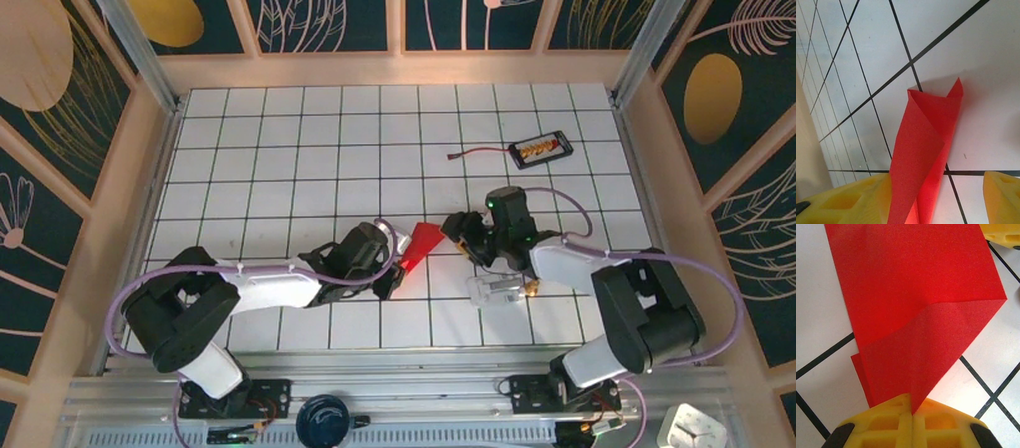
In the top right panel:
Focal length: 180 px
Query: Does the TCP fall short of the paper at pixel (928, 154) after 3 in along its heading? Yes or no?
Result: No.
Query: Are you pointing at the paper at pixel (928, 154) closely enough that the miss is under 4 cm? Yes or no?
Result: Yes.
